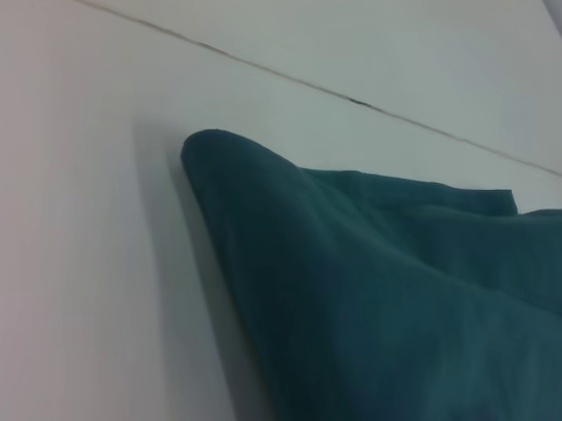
Operator: distance camera the surface at (271, 330)
[inches] Roughly is fine. Reply in plain English.
Robot: Looks like 9 inches.
Operator: How far from the camera would you say the surface at (117, 89) is (inches)? Roughly is fine. Reply in plain English.
Robot: Roughly 10 inches from the viewpoint.
Operator: Which one's nearer, the surface at (14, 238) or the surface at (154, 112)? Reply in plain English.
Robot: The closer one is the surface at (14, 238).
Operator: Determine whether the surface at (308, 101) is positioned farther from the camera than the shirt seen at (411, 313). Write 1 for yes and 0 for no.
Robot: 1
Operator: So how far away from us is the surface at (181, 44) in this picture (inches)? Roughly is fine. Reply in plain English.
Robot: Maybe 12 inches.
Operator: Report the point-to-point distance between the surface at (271, 330) and the surface at (308, 101). [inches] Roughly is fine. Reply in plain English.
Robot: It's about 6 inches.
Operator: Say the depth of the surface at (255, 8). [inches] Roughly is fine. Reply in plain English.
Robot: Looks like 14 inches.
